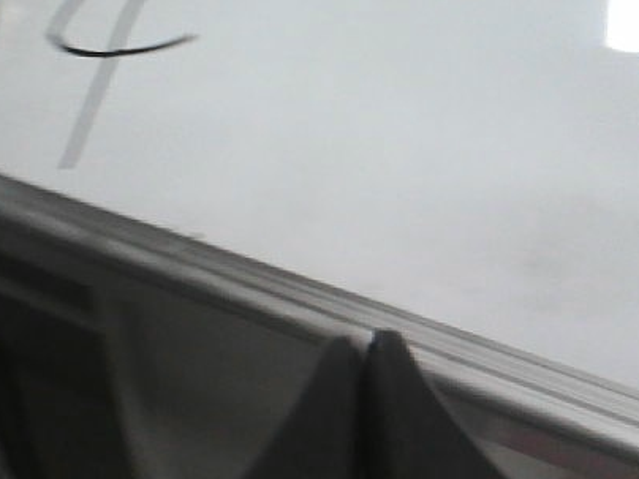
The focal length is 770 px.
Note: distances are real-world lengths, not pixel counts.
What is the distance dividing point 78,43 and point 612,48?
25.1 centimetres

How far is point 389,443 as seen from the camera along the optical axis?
3.33 inches

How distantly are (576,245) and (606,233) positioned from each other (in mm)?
11

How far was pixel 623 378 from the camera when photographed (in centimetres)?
25.5

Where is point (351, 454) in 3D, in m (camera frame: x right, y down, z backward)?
(0.004, 0.023, -0.084)

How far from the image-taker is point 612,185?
270 millimetres

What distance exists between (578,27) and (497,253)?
9.2 centimetres

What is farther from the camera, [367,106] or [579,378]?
[367,106]

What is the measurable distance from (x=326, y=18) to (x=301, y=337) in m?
0.136

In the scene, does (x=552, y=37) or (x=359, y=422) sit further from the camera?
(x=552, y=37)

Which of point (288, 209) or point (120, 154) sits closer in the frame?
point (288, 209)

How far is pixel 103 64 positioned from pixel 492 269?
21.3 cm

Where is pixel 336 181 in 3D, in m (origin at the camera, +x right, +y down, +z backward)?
(0.007, -0.024, -0.312)

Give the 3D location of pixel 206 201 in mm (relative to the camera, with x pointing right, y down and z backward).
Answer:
(-48, -16, -334)

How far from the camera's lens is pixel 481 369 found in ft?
0.892

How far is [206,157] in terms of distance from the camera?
1.112ft

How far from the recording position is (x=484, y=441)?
1.159 ft

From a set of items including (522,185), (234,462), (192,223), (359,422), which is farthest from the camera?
(234,462)

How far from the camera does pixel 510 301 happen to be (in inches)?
10.82

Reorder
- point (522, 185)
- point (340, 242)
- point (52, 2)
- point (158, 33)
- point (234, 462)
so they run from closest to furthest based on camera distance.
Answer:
point (522, 185) < point (340, 242) < point (158, 33) < point (52, 2) < point (234, 462)

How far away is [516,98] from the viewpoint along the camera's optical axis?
0.950 ft

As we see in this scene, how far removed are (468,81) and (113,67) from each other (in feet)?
0.570

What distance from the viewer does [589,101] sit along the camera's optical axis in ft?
0.915
